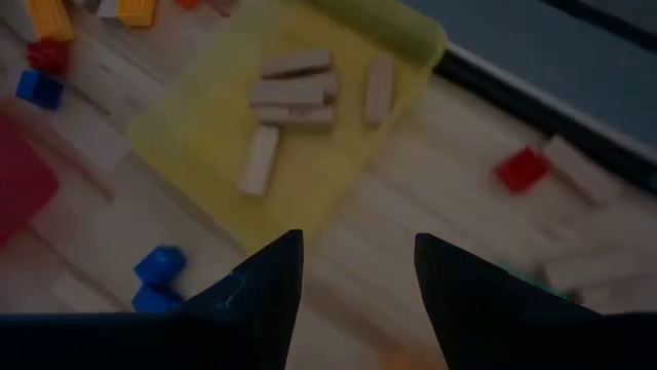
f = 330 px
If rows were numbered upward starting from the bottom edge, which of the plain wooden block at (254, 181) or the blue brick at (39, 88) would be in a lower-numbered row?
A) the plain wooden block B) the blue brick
A
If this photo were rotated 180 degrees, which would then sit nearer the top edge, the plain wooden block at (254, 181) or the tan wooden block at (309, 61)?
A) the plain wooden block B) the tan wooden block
A
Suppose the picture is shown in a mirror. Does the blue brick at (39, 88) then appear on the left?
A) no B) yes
A
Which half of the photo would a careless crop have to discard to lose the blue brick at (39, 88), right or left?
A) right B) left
B
